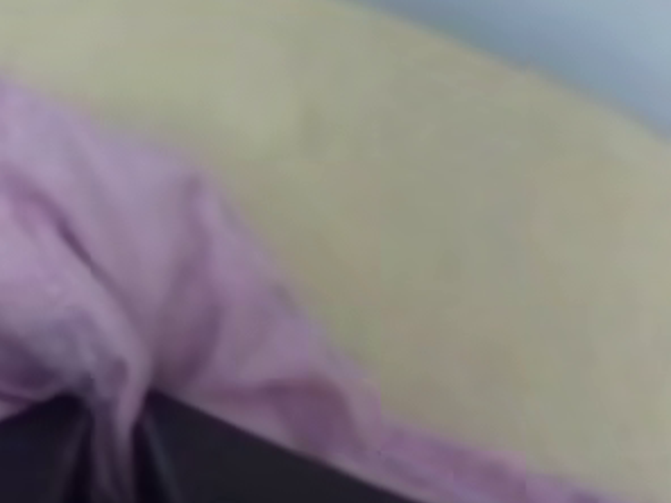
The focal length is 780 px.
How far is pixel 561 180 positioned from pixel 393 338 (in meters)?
0.112

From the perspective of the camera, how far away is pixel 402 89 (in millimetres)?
296

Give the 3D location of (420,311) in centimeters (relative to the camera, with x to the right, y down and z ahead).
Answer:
(2.9, 2.0, 26.0)

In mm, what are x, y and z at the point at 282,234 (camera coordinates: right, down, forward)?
(-17, -5, 249)

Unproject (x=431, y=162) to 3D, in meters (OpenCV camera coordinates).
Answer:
(0.036, -0.032, 0.287)

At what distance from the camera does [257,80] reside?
0.269 m

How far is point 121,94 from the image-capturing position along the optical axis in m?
0.244

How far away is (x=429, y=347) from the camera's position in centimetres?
25.7

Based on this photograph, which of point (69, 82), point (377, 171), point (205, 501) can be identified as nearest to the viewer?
point (205, 501)

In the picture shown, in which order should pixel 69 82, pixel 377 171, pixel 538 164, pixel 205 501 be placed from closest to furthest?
pixel 205 501 → pixel 69 82 → pixel 377 171 → pixel 538 164

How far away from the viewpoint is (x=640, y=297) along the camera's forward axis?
310 mm

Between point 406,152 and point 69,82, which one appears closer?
point 69,82

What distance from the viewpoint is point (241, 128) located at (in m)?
0.258

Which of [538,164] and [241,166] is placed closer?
[241,166]

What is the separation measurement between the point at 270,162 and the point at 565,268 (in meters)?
0.124

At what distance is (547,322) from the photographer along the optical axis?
28.3cm

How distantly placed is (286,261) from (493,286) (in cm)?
7.9

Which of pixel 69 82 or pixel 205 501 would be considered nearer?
pixel 205 501

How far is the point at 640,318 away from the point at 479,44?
141mm

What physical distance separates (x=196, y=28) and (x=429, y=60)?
0.097 meters

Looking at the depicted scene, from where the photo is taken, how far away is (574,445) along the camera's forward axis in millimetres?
269

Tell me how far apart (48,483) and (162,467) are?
11 mm

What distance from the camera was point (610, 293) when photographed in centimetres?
30.3
